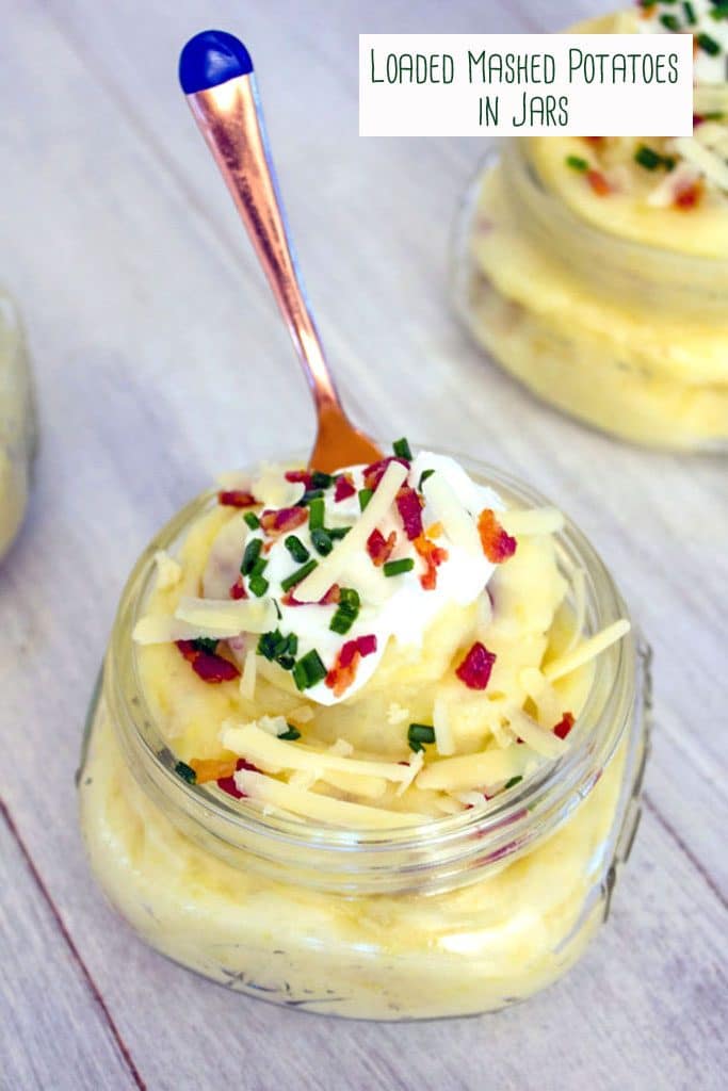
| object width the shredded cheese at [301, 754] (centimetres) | 0.3 |
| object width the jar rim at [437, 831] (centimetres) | 8.2 |
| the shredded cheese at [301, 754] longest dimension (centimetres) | 2.9 |
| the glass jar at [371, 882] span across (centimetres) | 9.3 |
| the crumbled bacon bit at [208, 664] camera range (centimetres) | 31.7 |
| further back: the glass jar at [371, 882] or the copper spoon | copper spoon |
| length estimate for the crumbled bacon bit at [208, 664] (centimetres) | 1.1 |
